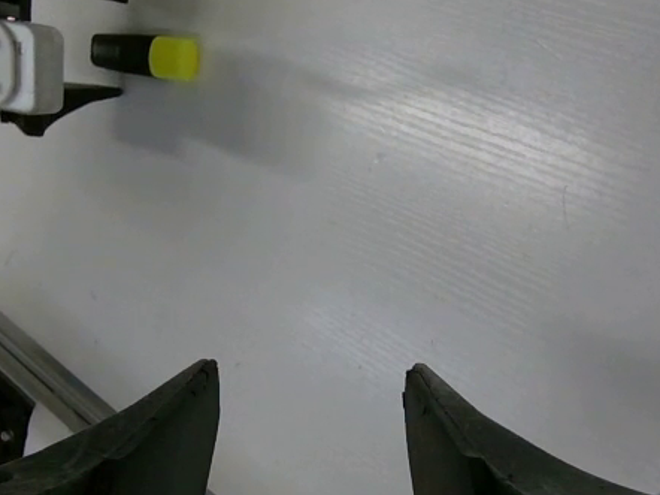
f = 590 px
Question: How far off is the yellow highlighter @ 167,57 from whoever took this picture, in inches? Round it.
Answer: 15 in

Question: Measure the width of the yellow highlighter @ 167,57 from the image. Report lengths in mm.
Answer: 26 mm

